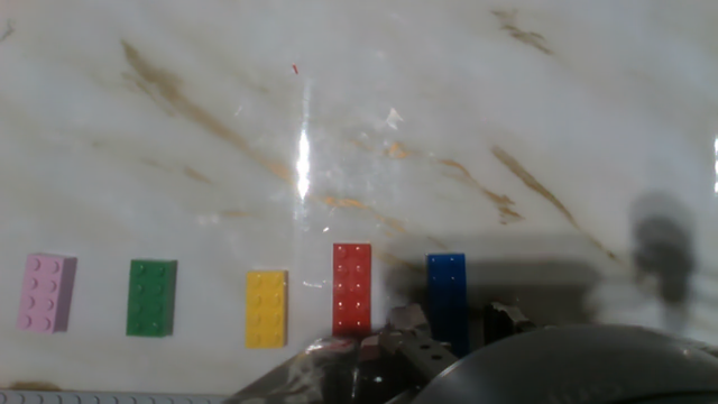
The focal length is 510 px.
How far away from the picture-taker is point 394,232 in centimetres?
22.5

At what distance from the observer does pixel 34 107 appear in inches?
8.86

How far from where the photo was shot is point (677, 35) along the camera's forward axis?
0.229m

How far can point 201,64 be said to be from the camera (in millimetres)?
226

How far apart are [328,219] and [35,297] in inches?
5.00

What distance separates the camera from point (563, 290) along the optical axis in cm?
22.5

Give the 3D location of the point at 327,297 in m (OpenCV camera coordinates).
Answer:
(-0.017, 0.041, 0.223)

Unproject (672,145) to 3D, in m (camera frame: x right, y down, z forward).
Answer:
(0.136, -0.027, 0.227)

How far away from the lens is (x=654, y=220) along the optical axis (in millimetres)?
226

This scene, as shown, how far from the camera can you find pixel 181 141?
0.738 ft

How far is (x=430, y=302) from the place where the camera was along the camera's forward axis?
0.220 meters

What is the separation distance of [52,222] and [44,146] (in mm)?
34

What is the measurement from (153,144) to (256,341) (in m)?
0.098

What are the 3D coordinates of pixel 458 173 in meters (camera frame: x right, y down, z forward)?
(0.041, -0.014, 0.226)

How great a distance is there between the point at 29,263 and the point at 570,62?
248mm

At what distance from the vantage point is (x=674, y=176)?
0.227 meters

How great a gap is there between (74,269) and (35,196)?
0.120ft

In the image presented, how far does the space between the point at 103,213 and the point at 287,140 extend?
8.7 centimetres
